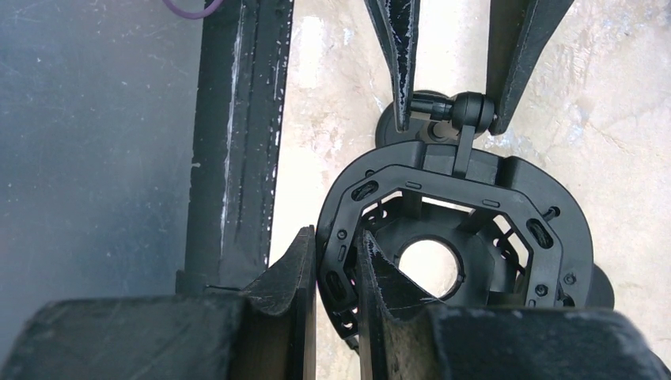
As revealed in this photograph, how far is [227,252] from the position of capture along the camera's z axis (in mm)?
453

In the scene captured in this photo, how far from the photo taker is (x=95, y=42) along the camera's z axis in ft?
1.448

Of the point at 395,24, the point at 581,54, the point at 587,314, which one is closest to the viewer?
the point at 587,314

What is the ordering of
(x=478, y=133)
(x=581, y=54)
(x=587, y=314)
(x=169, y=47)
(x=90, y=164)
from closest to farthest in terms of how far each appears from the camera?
(x=587, y=314), (x=478, y=133), (x=581, y=54), (x=169, y=47), (x=90, y=164)

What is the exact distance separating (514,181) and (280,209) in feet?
1.142

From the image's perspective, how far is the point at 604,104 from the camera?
38.4 cm

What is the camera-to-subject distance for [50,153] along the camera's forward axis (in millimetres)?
466

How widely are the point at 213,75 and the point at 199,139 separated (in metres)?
0.082

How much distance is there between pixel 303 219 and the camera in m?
0.442

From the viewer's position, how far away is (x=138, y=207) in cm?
45.9

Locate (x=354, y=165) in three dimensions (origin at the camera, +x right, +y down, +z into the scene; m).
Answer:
(0.005, -0.012, 0.138)

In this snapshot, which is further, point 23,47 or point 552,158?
point 23,47

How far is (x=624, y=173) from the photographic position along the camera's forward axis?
0.389 meters

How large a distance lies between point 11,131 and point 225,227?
0.331 metres

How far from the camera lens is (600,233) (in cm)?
40.0

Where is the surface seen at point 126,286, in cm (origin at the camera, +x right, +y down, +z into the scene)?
(-30.1, 12.8, 47.5)

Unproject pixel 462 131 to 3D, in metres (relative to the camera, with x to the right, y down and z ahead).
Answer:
(0.050, -0.026, 0.142)

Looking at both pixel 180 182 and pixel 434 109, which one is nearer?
pixel 434 109

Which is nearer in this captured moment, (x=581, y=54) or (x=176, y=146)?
(x=581, y=54)

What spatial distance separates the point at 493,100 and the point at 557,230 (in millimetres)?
58

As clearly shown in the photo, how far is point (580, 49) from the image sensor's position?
38.0 cm

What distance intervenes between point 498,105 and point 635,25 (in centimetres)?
37.6

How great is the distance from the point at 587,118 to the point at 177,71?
19.49 inches
